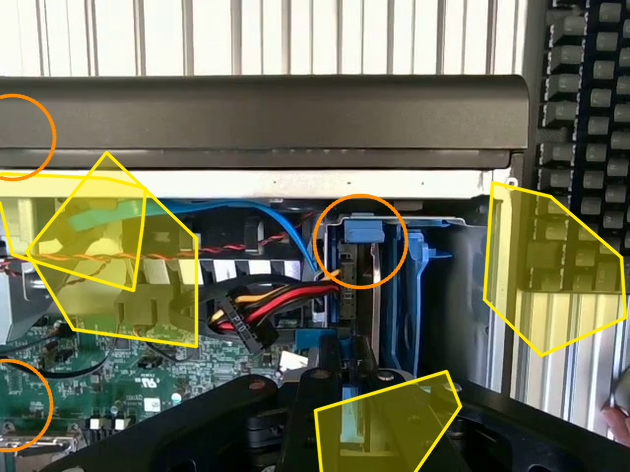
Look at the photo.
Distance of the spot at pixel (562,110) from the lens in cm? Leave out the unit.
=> 27.6
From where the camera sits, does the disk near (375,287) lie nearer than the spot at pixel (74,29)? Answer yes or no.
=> yes
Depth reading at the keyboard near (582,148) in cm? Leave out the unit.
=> 27.7
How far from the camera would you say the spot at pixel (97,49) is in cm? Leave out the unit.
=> 31.4
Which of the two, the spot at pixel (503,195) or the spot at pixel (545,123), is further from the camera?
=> spot at pixel (545,123)
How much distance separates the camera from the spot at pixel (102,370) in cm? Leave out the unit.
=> 32.1
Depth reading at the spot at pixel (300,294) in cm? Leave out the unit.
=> 16.5
